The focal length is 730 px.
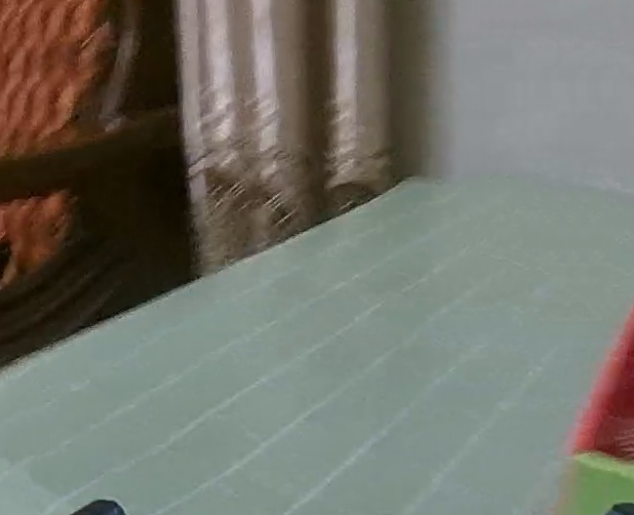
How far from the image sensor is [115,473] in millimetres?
284

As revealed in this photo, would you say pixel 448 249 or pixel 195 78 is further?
pixel 195 78

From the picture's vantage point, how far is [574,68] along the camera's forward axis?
0.622 meters

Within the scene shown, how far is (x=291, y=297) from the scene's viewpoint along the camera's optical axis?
453mm

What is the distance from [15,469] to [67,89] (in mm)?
592

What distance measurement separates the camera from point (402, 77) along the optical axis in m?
0.741

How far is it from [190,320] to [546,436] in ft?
0.728

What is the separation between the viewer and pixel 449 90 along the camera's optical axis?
28.08 inches

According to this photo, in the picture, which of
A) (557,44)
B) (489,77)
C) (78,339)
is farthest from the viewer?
(489,77)

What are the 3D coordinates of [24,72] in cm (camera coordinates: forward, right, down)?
(84.7, -36.8, -23.8)

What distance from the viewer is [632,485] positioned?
183 millimetres

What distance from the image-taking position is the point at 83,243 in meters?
0.773

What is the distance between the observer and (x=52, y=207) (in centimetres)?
79.3

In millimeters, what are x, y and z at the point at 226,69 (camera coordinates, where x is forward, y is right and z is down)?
(683, -88, -182)

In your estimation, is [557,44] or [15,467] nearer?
[15,467]

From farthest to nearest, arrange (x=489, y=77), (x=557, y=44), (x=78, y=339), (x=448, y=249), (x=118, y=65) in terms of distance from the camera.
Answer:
1. (x=118, y=65)
2. (x=489, y=77)
3. (x=557, y=44)
4. (x=448, y=249)
5. (x=78, y=339)

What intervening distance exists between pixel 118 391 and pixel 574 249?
33.8cm

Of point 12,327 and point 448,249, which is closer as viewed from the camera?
point 448,249

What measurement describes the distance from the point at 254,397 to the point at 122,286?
481 mm

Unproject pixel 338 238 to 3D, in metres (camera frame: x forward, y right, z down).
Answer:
(0.552, 0.016, -0.014)

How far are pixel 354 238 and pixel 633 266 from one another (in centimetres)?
20.8

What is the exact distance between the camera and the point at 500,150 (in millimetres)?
695

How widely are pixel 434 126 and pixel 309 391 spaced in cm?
45.6
